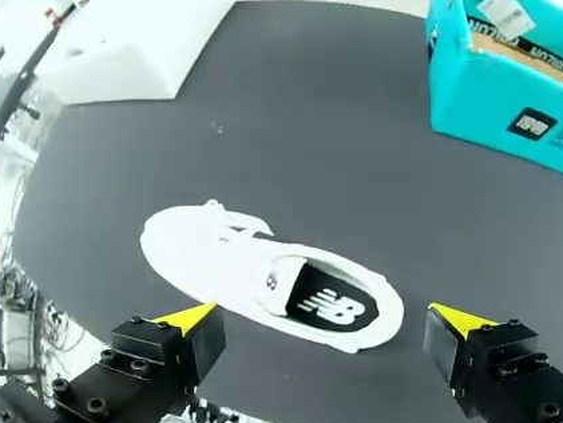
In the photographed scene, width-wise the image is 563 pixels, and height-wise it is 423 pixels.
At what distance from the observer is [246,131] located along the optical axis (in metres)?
0.38

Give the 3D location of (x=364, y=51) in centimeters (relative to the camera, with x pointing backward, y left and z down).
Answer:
(-40.0, -12.8, -26.6)

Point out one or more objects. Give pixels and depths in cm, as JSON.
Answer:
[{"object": "sneaker", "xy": [278, 281], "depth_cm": 21.1}]

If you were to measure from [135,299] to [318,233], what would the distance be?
0.27 metres

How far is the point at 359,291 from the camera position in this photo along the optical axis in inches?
10.21

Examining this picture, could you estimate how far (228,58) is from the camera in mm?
442

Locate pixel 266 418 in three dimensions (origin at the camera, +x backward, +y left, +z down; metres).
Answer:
(-0.270, 0.028, 0.242)

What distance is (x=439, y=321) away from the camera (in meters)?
0.09

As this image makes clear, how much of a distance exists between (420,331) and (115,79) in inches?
23.09

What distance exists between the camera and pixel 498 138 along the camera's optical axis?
289 mm

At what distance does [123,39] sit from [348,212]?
0.40m

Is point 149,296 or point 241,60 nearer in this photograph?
point 149,296

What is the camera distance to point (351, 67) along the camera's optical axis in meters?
0.39

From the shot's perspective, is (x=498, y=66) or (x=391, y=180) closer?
(x=498, y=66)

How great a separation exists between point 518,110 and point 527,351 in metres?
0.32

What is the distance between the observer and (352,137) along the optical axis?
1.160ft

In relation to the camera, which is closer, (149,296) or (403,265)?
(403,265)

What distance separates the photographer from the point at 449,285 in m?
0.28
